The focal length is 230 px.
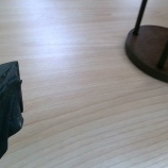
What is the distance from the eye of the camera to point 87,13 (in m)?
0.34

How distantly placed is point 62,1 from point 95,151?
254 millimetres

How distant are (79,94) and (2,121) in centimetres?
13.6

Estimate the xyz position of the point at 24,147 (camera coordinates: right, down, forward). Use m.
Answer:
(-0.042, 0.045, 0.172)

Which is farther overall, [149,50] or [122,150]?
[149,50]

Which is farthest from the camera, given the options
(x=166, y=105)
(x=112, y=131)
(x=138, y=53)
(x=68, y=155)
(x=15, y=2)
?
(x=15, y=2)

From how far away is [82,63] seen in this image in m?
0.25

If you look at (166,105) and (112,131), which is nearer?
(112,131)

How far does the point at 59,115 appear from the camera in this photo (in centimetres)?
19.6

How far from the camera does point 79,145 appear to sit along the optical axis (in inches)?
7.04

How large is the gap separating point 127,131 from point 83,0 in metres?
0.25

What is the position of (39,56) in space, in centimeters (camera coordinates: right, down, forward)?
(-4.7, -2.9, 24.8)

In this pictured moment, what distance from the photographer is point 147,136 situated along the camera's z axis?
194mm

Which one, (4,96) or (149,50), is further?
(149,50)

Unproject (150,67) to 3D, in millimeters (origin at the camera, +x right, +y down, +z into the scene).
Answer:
(72, -18, 246)

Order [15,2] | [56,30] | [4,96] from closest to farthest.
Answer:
[4,96]
[56,30]
[15,2]

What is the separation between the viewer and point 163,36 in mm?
295

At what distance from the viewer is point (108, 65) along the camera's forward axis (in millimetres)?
255

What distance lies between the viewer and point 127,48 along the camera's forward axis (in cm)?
27.3

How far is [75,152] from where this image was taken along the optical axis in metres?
0.17

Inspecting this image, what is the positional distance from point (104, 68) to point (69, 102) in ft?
0.21

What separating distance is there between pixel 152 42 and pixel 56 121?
0.536 ft

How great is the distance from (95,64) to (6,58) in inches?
3.63
